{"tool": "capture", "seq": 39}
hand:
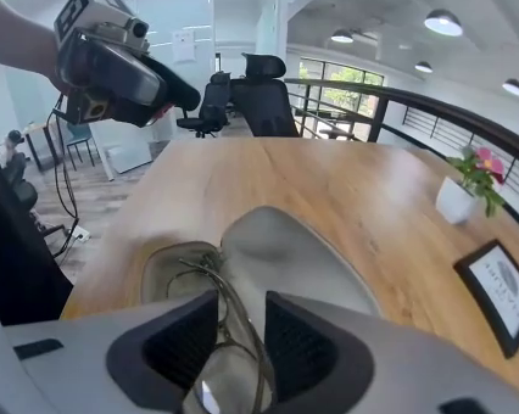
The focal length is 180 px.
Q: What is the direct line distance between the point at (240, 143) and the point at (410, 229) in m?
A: 0.420m
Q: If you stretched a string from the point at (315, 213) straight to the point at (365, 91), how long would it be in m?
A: 1.332m
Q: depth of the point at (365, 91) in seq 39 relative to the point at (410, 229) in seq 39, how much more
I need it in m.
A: 0.829m
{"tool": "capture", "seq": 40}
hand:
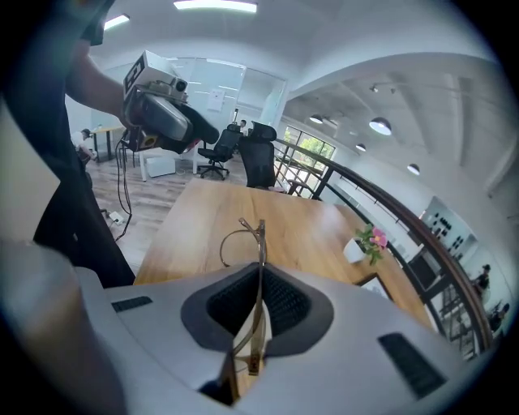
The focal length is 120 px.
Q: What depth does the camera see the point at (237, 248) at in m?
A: 0.288m
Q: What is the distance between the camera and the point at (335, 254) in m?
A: 0.358m
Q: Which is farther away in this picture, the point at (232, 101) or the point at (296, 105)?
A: The point at (296, 105)
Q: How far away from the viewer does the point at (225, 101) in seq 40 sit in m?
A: 2.127m
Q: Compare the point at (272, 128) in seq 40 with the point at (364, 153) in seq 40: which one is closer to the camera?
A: The point at (272, 128) in seq 40
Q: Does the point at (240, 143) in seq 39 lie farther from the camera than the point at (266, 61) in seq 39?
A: Nope
